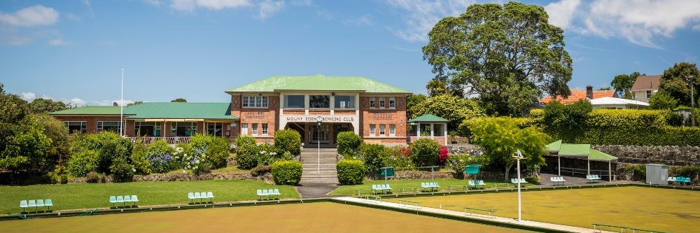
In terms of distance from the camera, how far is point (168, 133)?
157 feet

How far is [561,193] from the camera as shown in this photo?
111 ft

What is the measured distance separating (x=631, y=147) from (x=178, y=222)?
38423 mm

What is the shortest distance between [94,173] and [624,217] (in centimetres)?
3112

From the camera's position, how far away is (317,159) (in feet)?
138

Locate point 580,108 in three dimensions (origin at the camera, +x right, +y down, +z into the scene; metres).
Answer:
(20.47, -0.68, 47.19)

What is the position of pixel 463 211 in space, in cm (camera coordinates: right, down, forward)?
(530, 443, 2477)

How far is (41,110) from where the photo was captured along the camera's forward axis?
215 feet

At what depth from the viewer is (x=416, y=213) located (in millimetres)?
24469

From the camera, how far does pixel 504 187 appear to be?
36844 mm

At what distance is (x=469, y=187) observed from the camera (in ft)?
118

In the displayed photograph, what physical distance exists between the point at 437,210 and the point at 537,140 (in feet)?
55.3

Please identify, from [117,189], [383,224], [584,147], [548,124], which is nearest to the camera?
[383,224]

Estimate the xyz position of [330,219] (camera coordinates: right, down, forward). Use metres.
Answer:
(-0.84, 4.33, 22.38)

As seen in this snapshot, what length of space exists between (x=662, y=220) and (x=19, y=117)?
120 feet

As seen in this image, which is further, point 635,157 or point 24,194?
point 635,157

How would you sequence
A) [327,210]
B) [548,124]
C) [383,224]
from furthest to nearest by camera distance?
[548,124], [327,210], [383,224]

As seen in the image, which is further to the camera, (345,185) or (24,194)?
(345,185)

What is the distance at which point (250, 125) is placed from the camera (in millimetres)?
47562

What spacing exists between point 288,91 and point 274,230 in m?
27.6

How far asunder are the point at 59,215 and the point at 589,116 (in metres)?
41.6

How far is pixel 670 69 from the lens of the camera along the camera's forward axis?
59.8 m

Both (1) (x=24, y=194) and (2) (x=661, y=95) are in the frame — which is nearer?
(1) (x=24, y=194)
